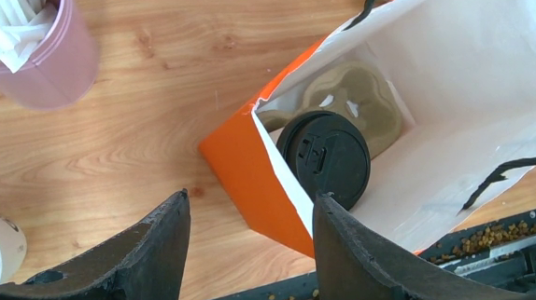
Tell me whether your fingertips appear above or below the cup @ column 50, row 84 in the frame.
below
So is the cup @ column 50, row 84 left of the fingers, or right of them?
left
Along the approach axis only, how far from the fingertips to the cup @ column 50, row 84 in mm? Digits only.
175
